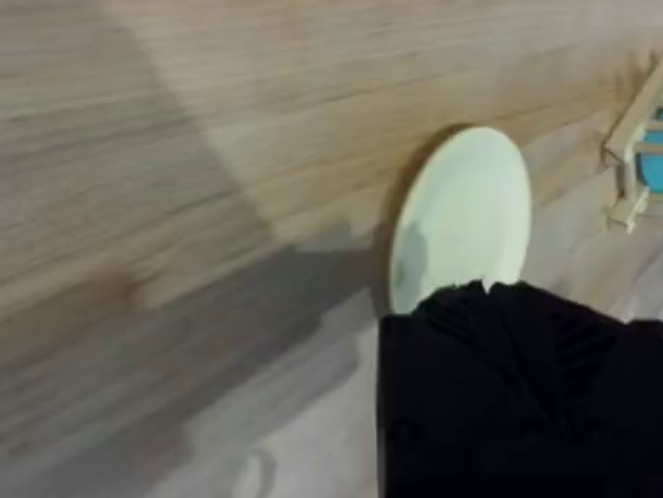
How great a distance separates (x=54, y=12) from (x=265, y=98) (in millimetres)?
60

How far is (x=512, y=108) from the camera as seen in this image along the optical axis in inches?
10.42

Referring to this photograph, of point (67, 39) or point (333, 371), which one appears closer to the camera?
point (67, 39)

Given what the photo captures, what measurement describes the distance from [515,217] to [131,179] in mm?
201

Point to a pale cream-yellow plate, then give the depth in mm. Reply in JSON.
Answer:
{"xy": [464, 221], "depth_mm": 248}

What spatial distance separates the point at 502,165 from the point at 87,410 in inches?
7.99

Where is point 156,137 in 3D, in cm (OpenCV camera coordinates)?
(-4.7, -3.0, 14.4)

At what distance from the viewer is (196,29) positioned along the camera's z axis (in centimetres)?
14.6

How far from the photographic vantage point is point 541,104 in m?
0.284

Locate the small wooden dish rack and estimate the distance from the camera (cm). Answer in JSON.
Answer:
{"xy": [634, 142], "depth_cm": 35.1}

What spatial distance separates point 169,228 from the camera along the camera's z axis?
152 mm

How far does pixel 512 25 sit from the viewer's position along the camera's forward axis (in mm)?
249

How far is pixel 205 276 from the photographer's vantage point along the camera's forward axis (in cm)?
16.3

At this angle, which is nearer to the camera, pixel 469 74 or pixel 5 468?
pixel 5 468

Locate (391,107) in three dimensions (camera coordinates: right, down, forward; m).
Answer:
(0.023, -0.055, 0.204)

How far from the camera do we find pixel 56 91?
12.6 centimetres

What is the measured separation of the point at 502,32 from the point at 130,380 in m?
0.215

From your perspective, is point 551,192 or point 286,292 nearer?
point 286,292

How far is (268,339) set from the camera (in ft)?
0.610
